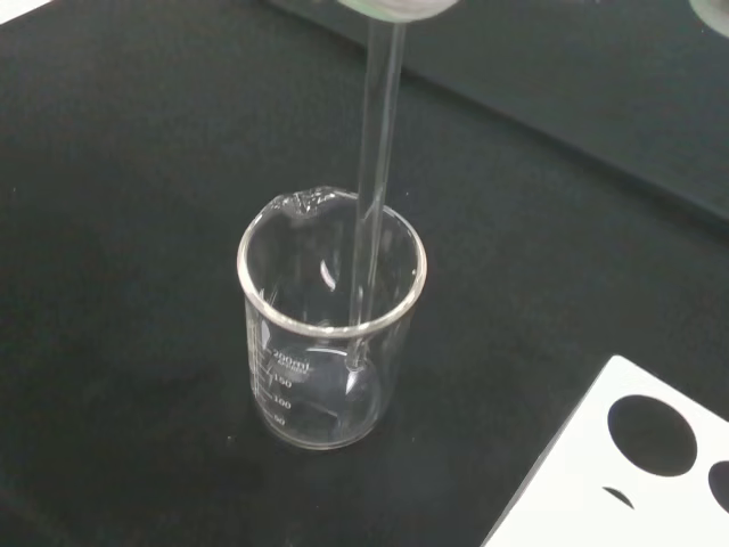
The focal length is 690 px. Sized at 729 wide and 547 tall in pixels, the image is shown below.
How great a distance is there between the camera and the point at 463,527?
29.1 centimetres

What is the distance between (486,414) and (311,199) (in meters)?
0.14

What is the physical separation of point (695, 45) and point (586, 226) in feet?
0.82

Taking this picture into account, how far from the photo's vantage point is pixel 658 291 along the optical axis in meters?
0.39

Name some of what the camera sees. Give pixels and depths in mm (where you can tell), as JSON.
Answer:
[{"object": "white rack", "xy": [625, 456], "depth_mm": 231}, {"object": "beaker", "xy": [330, 342]}, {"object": "rod", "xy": [374, 194]}]

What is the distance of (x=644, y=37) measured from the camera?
1.837 ft

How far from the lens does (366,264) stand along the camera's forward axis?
10.91 inches

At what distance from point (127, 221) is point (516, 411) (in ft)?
0.74

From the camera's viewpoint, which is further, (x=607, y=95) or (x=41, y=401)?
(x=607, y=95)

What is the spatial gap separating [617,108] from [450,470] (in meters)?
0.31

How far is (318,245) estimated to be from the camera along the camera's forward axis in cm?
27.8

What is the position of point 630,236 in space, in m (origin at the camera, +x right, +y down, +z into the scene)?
(0.155, -0.022, 0.413)

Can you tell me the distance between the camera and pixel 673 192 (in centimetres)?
44.2

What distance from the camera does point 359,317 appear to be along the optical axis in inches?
11.57

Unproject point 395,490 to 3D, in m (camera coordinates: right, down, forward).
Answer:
(0.012, 0.092, 0.297)

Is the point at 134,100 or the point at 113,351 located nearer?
the point at 113,351

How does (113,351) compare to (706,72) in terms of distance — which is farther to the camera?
(706,72)

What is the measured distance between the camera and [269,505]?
0.943 ft
